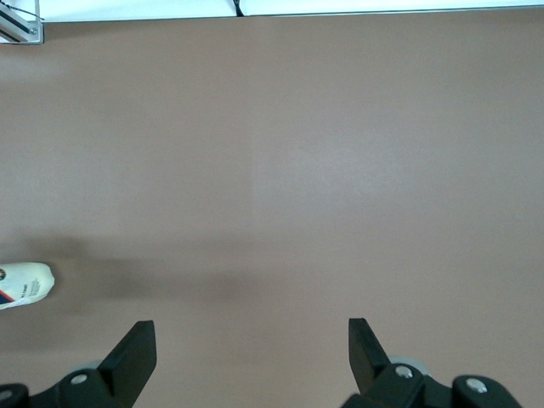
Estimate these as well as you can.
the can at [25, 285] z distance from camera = 54.9 centimetres
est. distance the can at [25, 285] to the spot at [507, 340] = 87.8 centimetres
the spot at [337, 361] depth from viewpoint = 63.4 centimetres
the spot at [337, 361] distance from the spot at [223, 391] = 23.3 centimetres
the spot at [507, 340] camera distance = 62.3 centimetres
